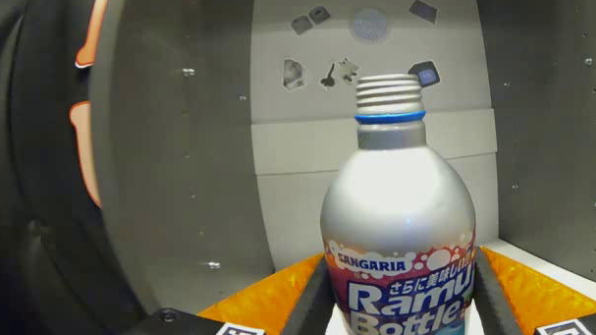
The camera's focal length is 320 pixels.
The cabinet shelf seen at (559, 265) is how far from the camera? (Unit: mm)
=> approximately 272 millimetres
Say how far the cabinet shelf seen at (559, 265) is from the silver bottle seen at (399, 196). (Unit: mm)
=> approximately 344 millimetres
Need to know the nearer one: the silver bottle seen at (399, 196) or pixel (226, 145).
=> the silver bottle seen at (399, 196)
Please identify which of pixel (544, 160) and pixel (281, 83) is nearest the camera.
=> pixel (544, 160)
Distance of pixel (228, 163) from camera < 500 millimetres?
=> yep
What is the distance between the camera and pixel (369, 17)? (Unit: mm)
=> approximately 415 millimetres
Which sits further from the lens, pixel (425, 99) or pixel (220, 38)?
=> pixel (425, 99)
